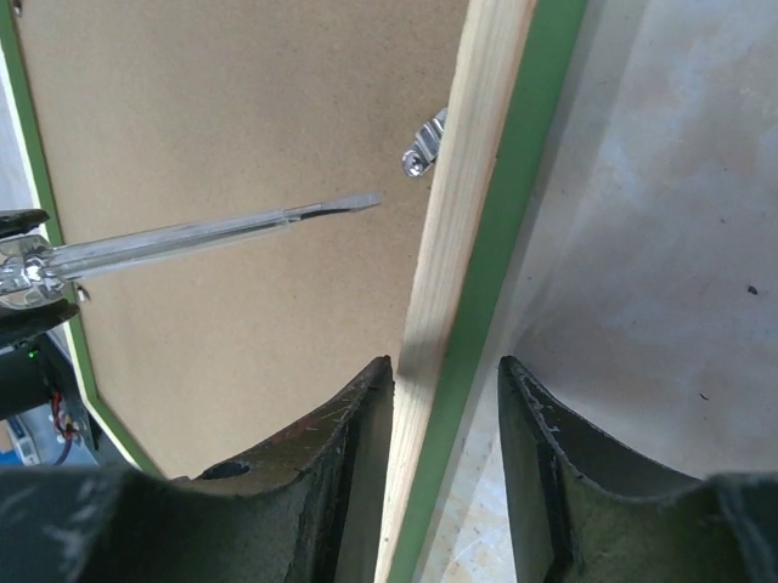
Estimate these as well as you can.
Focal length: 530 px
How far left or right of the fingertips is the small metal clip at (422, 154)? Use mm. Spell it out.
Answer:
Left: six millimetres.
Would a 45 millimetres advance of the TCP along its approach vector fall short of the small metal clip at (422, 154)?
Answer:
No.
